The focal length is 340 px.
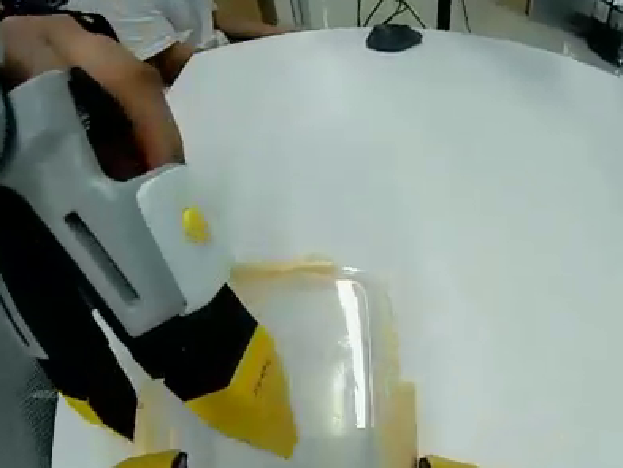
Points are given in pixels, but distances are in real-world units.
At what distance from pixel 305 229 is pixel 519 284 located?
0.169 metres

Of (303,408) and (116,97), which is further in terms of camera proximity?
(303,408)

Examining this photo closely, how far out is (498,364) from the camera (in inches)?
7.13

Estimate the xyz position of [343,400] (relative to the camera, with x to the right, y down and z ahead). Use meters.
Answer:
(0.020, 0.098, 0.181)

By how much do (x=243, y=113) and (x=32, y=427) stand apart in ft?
1.289

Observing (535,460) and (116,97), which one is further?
(535,460)

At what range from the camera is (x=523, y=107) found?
0.348m

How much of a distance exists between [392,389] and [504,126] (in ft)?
1.028

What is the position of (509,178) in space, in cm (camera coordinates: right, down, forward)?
(18.6, -6.0, 27.4)

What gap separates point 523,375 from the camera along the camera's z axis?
17.4 cm

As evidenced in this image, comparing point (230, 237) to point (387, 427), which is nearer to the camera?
point (387, 427)

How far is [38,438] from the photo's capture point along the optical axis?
17.3 centimetres

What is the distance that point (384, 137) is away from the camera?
31.7 centimetres

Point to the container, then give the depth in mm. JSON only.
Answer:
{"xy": [333, 414], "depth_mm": 176}

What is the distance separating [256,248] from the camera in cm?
25.3

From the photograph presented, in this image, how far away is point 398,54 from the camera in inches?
17.30

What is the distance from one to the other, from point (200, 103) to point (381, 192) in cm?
27.9

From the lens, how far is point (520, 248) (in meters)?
0.229
